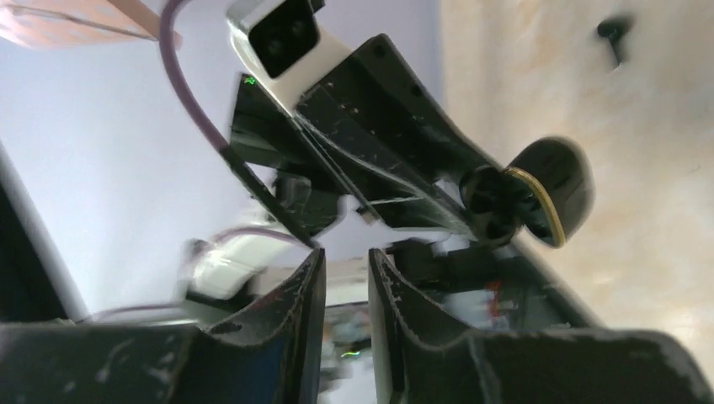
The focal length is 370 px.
Out of the spot at pixel x=416, y=218 and the spot at pixel x=424, y=376, the one further from the camera is the spot at pixel x=416, y=218.
Measured from the camera, the spot at pixel x=667, y=65 is 0.187 m away.
The camera is separated from the spot at pixel x=462, y=255 by 0.514 m.
The spot at pixel x=356, y=288 and the spot at pixel x=424, y=376 sit about 0.467 m from each other.
The estimated depth of the spot at pixel x=356, y=288 from the camera is 0.508 m.
Along the camera's viewing axis, the spot at pixel x=461, y=110 is 0.541 m out.
Along the camera's viewing axis, the spot at pixel x=655, y=241 is 0.214 m out.
